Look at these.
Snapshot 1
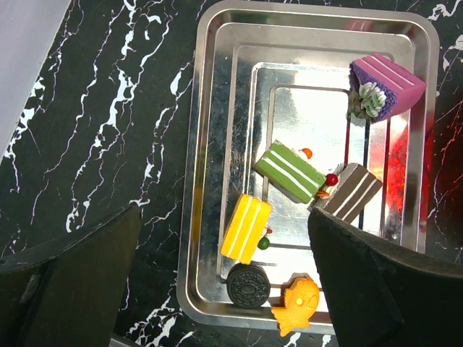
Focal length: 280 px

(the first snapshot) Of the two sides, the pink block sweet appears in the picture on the right.
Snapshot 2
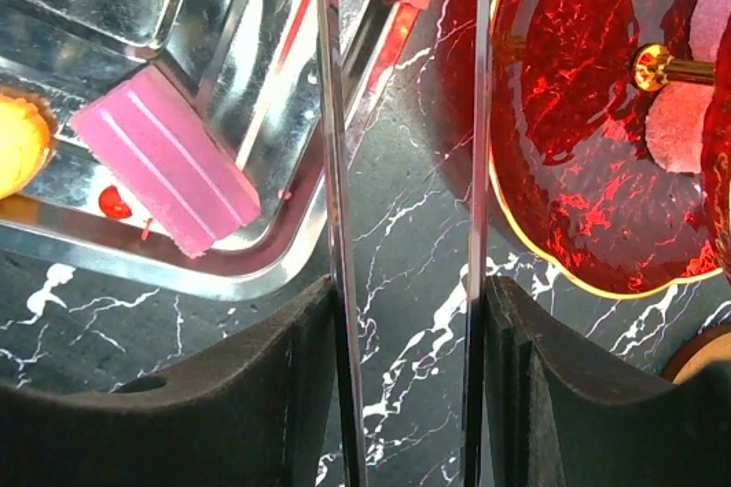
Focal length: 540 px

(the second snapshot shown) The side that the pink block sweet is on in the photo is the left.
